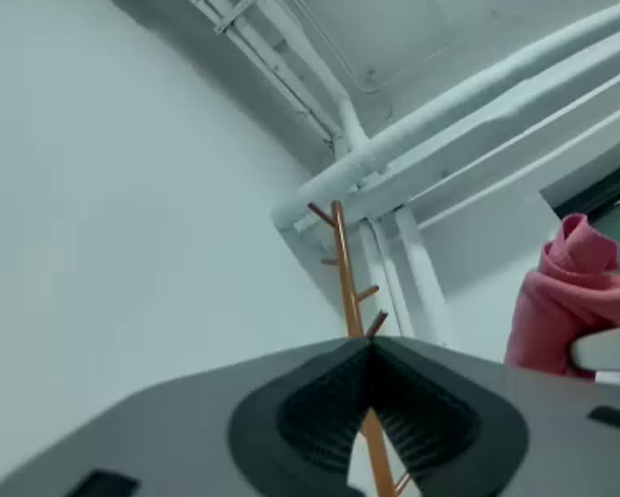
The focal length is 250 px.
The camera sees point (414, 284) at a depth of forty-three inches.
A straight line from point (563, 209) to point (569, 164) would be eleven inches long.
Looking through the camera, point (474, 314) is about thirty-four inches away.
The z-distance from the camera to point (269, 243) is forty-three inches.
As far as I can tell, point (384, 173) is forty-five inches from the camera.
